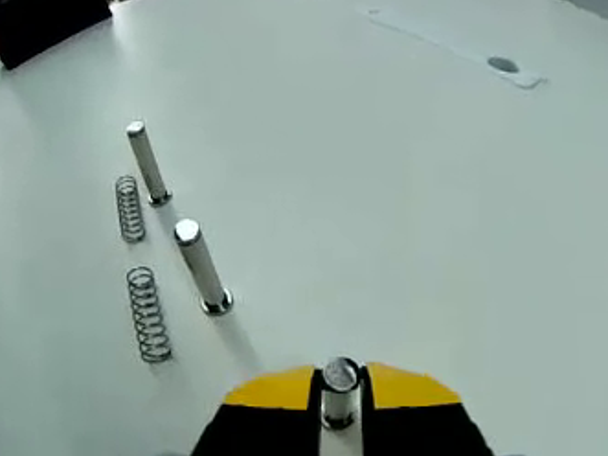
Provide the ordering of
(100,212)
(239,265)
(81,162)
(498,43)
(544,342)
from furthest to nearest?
(498,43) > (81,162) > (100,212) > (239,265) > (544,342)

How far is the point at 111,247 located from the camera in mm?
223

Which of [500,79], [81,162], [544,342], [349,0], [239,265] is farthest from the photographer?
[349,0]

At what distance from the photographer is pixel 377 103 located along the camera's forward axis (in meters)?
0.32

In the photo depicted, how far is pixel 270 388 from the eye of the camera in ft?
0.30

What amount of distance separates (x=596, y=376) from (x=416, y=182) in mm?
167

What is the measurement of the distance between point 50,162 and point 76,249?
120 millimetres

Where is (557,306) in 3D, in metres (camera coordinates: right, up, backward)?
(0.137, -0.047, -0.178)

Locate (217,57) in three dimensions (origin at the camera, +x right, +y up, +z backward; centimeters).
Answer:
(-10.0, 18.7, -39.7)

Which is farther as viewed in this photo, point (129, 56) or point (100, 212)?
point (129, 56)

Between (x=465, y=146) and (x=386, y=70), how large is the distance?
13.5 centimetres

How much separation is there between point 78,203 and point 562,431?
0.33 meters

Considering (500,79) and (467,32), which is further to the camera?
(467,32)

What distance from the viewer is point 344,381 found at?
115 millimetres

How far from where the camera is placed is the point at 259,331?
0.18 metres

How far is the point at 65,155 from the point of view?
29.1 centimetres

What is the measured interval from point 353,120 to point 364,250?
0.13 meters

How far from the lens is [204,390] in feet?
0.54

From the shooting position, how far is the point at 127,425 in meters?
0.15

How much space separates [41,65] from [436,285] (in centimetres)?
61.2

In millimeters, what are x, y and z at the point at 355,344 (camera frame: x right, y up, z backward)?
(23, -56, -178)

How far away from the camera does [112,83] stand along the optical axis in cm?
37.6
